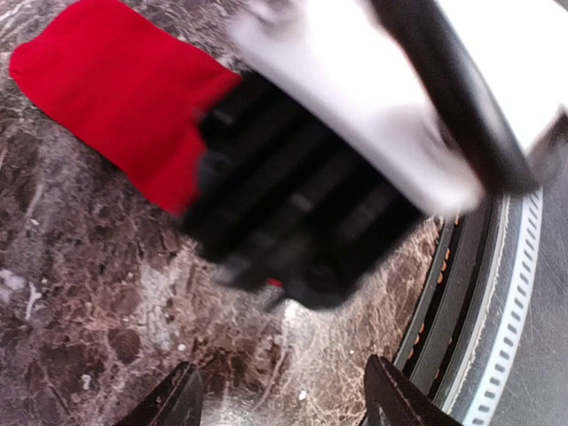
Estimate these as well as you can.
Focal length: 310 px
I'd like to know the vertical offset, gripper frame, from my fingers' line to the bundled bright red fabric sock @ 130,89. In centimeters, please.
Up 8.8 cm
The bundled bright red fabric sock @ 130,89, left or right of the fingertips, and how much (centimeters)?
Left 7.6 cm
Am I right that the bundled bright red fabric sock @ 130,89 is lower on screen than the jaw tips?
No
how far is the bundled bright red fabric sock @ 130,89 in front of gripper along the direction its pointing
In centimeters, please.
8.5 cm
